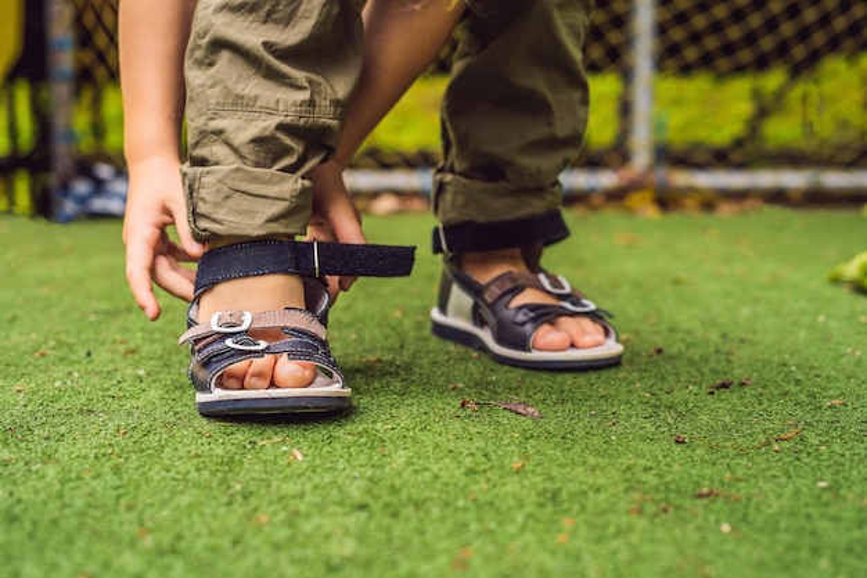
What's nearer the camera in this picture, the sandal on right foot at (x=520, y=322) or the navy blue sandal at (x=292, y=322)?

The navy blue sandal is closer to the camera.

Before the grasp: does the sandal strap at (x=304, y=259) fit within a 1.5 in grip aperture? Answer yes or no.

Yes.

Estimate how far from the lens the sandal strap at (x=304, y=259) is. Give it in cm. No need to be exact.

Roughly 70 cm from the viewpoint.

